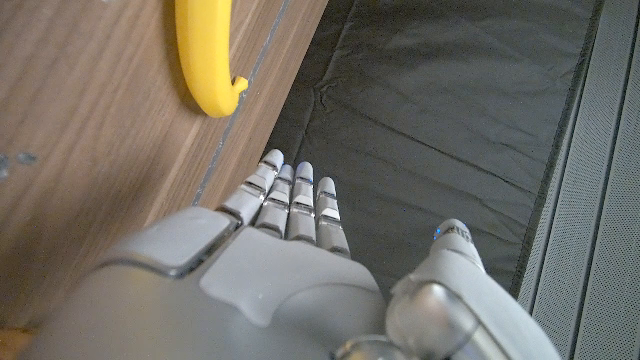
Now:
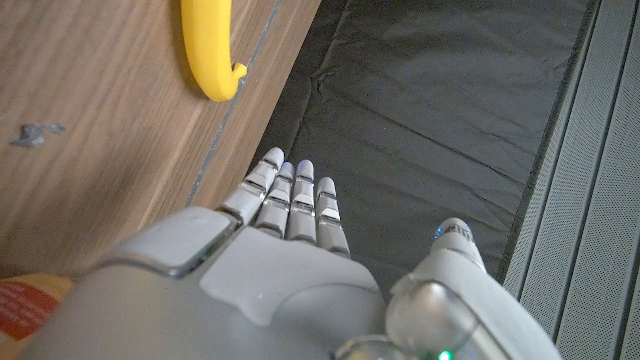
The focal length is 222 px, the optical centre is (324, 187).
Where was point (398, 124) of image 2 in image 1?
[403, 134]
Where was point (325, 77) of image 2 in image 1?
[328, 88]
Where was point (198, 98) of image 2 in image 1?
[195, 115]
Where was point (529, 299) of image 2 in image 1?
[543, 312]
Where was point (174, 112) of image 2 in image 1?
[169, 131]
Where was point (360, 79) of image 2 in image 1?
[363, 90]
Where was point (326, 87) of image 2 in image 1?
[329, 98]
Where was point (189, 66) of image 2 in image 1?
[185, 82]
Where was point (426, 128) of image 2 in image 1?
[432, 138]
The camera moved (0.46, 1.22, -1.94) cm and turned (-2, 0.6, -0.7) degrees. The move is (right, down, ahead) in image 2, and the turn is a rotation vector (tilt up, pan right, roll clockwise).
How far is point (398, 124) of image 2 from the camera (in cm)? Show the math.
Same point in image 1: (403, 134)
Lens distortion: small
Without the rotation = (403, 134) rotated by (2, -0.6, 0.7) degrees = (402, 127)
Disparity in x = 402 - 398 = 4 px, too small to triangulate
Estimated depth ≈ 66.7 cm
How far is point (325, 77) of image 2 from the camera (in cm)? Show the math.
Same point in image 1: (328, 88)
Lens distortion: small, but non-square pixels can throw off triangulation
Estimated depth ≈ 63.5 cm
